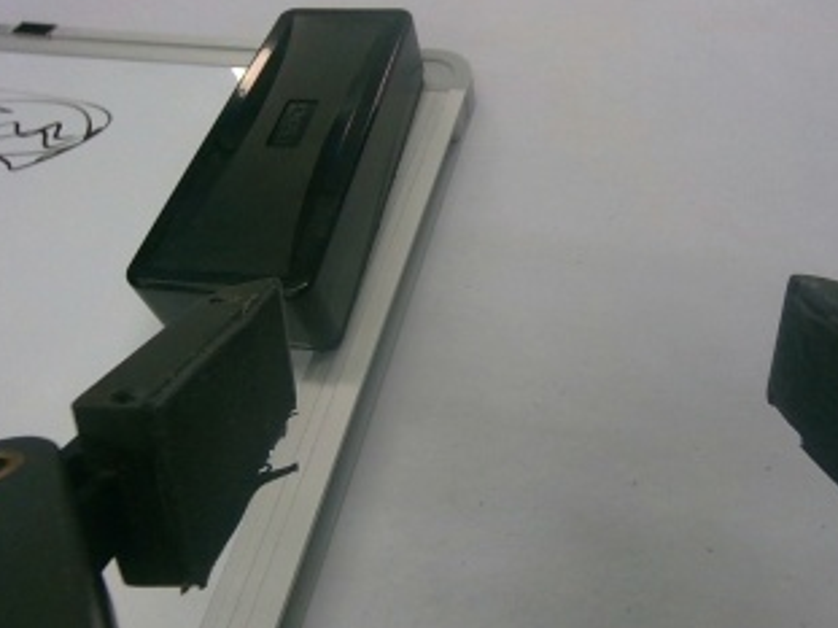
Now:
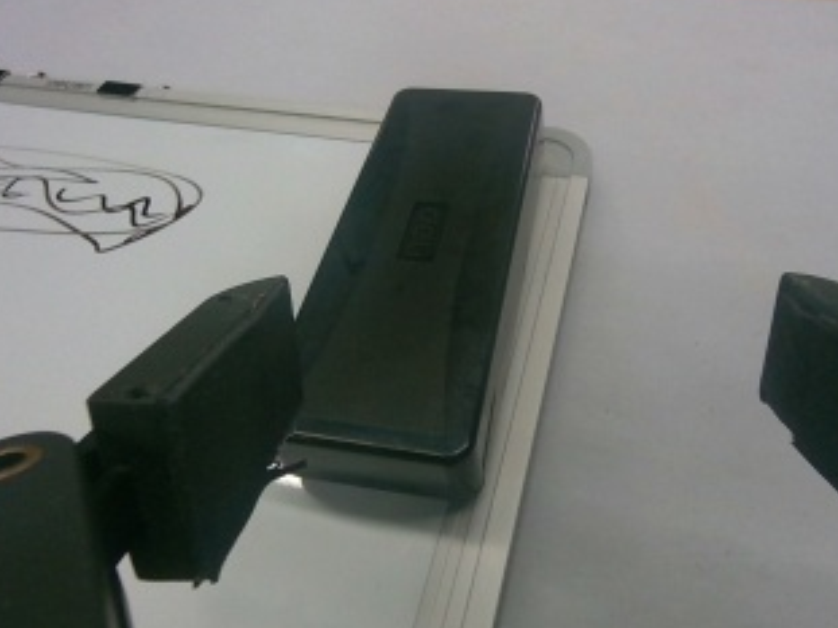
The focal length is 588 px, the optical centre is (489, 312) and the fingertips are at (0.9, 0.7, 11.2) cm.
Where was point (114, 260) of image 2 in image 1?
[26, 176]
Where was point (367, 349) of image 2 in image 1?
[230, 216]
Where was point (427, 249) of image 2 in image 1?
[293, 137]
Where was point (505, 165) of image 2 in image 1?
[372, 67]
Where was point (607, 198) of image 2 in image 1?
[487, 114]
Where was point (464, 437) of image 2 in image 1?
[306, 278]
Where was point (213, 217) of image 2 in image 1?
[121, 137]
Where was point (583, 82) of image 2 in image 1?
[474, 13]
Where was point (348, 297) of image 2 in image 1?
[218, 178]
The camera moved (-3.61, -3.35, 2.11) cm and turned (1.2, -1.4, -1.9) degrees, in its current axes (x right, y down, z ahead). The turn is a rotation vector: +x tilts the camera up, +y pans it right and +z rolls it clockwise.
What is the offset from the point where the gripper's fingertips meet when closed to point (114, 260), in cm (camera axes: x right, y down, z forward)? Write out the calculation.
Same point in image 1: (26, 176)
Lens distortion: small
Without the rotation = (26, 176) rotated by (-1.2, 1.4, 1.9) degrees = (55, 177)
Parallax in y = 177 − 260 = -83 px
Pixels from centre = 177 − 312 = -135 px
Depth = (focal length × move down − pixels from centre × move ahead) ÷ parallax = (588 × (-3.35) − (-135) × 2.11) ÷ (-83) = (-1969.8 − (-284.85)) ÷ (-83) = -1684.95 ÷ (-83) = 20.3 cm
Right of the camera = (x − centre x) × depth ÷ focal length = (114 − 489) × 20.3 ÷ 588 = -12.9 cm
Down from the camera = (y − centre y) × depth ÷ focal length = (260 − 312) × 20.3 ÷ 588 = -1.8 cm
Offset = (right, down, depth) − fingertips = (-12.9, -1.8, 20.3) − (0.9, 0.7, 11.2) = (-13.8, -2.5, 9.1) cm
Would closing now pinch that exact spot? no
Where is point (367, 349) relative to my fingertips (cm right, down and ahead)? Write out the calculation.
Same point in image 1: (230, 216)
Lens distortion: small
Without the rotation = (230, 216) rotated by (-1.2, 1.4, 1.9) degrees = (251, 221)
Parallax in y = 221 − 349 = -128 px
Pixels from centre = 221 − 312 = -91 px
Depth = (focal length × move down − pixels from centre × move ahead) ÷ parallax = (588 × (-3.35) − (-91) × 2.11) ÷ (-128) = (-1969.8 − (-192.01)) ÷ (-128) = -1777.79 ÷ (-128) = 13.9 cm
Right of the camera = (x − centre x) × depth ÷ focal length = (367 − 489) × 13.9 ÷ 588 = -2.9 cm
Down from the camera = (y − centre y) × depth ÷ focal length = (349 − 312) × 13.9 ÷ 588 = 0.9 cm
Offset = (right, down, depth) − fingertips = (-2.9, 0.9, 13.9) − (0.9, 0.7, 11.2) = (-3.8, 0.2, 2.7) cm
Would closing now pinch that exact spot? no
